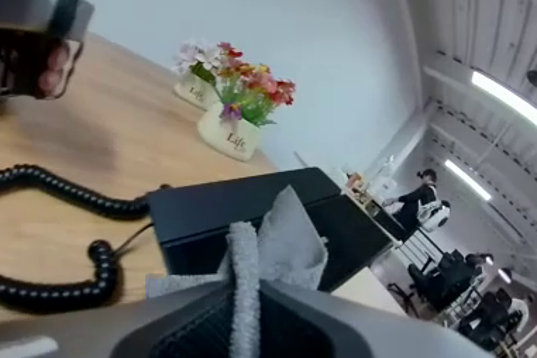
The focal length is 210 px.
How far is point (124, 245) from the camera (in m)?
0.127
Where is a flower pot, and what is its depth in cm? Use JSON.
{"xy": [236, 138], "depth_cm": 40.0}
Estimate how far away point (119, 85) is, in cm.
36.5
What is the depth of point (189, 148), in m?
0.334
